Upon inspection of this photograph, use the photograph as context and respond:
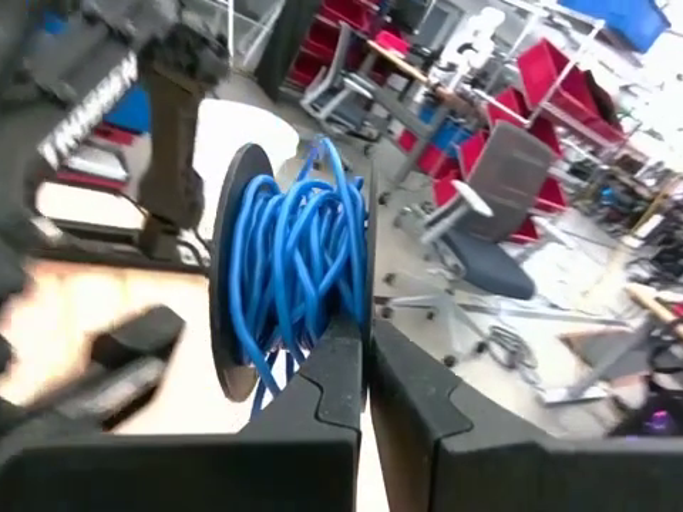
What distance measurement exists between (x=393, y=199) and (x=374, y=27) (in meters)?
1.67

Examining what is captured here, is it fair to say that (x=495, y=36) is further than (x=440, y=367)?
Yes

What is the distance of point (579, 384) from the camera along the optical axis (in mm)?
2759

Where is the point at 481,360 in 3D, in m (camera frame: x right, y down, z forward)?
(0.774, 0.581, 2.585)

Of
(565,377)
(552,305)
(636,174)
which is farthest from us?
(636,174)

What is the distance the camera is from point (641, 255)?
5356 mm

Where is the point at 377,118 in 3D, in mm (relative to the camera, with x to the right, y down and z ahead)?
(317, -1224, 4126)

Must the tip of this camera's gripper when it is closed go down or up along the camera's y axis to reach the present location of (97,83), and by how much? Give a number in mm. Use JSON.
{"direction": "up", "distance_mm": 126}

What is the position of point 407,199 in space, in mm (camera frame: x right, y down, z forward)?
(565, -485, 4013)

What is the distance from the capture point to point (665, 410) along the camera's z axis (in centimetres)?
223.6

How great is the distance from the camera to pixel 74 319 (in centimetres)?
52.4

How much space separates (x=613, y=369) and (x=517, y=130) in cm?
155.9

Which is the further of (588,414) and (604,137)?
(604,137)

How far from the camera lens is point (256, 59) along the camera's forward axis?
4.91 m

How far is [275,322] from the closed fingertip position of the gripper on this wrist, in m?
0.02

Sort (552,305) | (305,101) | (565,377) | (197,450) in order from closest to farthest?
(197,450)
(565,377)
(305,101)
(552,305)

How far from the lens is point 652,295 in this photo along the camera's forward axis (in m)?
2.23

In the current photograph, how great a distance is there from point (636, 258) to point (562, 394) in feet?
11.59

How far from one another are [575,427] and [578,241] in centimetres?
327.7

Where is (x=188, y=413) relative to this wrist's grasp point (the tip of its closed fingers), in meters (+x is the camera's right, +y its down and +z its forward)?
(-0.177, 0.156, 0.394)

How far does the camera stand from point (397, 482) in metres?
0.08

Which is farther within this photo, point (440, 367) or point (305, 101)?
point (305, 101)

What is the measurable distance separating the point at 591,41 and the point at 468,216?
56.89 inches

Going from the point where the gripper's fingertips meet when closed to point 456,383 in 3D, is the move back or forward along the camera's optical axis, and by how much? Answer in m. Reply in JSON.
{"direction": "back", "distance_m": 0.036}

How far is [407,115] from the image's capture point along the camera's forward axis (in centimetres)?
369.8

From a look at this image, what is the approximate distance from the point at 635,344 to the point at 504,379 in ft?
2.38

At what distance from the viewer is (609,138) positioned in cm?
332.0
